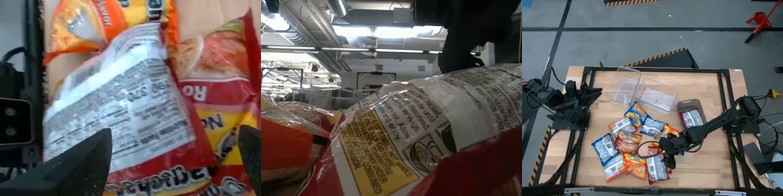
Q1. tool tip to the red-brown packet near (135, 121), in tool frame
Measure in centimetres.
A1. left 2.2 centimeters, up 0.2 centimeters and forward 1.6 centimeters

